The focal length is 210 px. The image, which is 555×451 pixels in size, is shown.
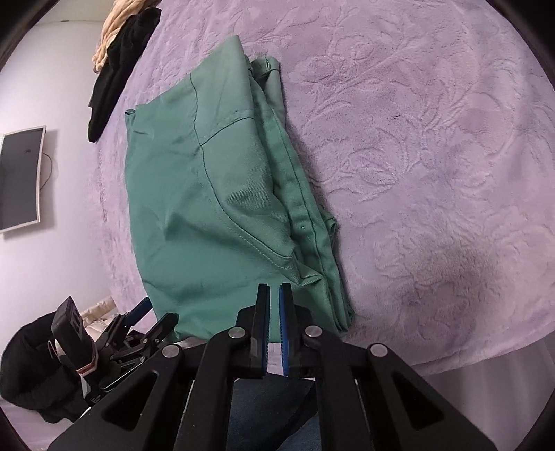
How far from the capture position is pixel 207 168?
151mm

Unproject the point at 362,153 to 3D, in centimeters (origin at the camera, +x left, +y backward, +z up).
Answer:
(-6.2, -12.9, 5.7)

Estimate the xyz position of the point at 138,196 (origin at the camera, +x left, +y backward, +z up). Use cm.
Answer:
(16.9, -23.0, 5.1)

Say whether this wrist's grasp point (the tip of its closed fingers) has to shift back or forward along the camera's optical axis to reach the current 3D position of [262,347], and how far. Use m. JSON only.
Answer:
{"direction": "back", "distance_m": 0.055}

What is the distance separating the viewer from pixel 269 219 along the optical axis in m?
0.132

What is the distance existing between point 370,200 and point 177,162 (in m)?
0.171

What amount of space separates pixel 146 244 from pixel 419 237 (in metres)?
0.272

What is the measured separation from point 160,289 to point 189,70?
298mm

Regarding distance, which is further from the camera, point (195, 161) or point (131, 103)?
point (131, 103)

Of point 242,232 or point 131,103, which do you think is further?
point 131,103

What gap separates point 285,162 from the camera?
13.8cm

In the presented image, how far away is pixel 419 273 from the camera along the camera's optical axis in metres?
0.111

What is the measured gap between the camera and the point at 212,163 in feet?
0.485

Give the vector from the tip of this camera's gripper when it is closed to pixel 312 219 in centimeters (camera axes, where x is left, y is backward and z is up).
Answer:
(-2.6, -1.0, 4.8)

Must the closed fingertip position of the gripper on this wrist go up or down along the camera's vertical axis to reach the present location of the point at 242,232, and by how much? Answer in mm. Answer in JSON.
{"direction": "up", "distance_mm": 39}

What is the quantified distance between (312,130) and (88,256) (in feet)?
4.335

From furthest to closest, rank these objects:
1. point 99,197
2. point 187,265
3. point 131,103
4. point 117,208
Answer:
point 99,197 > point 117,208 > point 131,103 > point 187,265

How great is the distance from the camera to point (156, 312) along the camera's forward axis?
0.786ft

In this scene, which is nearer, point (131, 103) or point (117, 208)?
point (131, 103)

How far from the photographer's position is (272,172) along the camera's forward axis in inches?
5.47

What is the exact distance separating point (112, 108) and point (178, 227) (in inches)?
22.41

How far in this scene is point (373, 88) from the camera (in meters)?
0.112

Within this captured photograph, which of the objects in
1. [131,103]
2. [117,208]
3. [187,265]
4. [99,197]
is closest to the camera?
[187,265]

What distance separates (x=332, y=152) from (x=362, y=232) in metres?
0.061

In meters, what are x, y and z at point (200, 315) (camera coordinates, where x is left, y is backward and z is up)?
(0.074, -0.200, -0.081)

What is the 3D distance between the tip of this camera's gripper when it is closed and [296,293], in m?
0.015

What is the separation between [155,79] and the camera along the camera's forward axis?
0.838 feet
